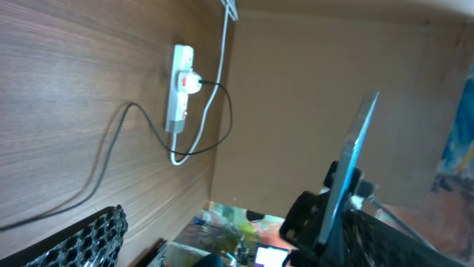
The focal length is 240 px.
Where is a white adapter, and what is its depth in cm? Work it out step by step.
Position in the image: (185, 85)
Opposite edges: (180, 132), (189, 45)
Size in pixels = √((189 - 180)² + (132 - 45)²) = 87 px
Actual size ≈ 20.5 cm
Depth = focal length · actual size / size in pixels = 240 · 20.5 / 87 = 56.6 cm
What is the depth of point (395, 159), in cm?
81.7
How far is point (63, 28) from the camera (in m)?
0.29
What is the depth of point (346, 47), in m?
0.82
